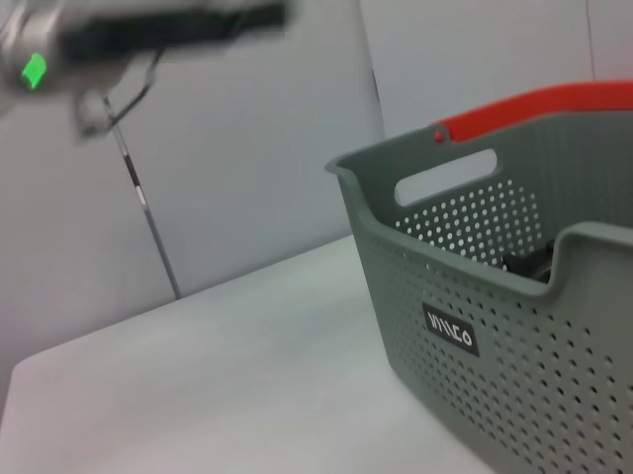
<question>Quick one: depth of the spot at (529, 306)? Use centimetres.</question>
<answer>Approx. 29.3cm</answer>
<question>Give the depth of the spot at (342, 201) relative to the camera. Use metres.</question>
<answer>Approx. 0.932m</answer>
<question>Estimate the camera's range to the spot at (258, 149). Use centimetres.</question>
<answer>Approx. 86.7cm</answer>
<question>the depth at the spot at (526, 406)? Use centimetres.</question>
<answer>Approx. 32.9cm</answer>
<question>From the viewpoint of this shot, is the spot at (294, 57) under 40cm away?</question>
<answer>No</answer>
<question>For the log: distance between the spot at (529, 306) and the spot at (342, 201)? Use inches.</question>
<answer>Approx. 25.6in</answer>
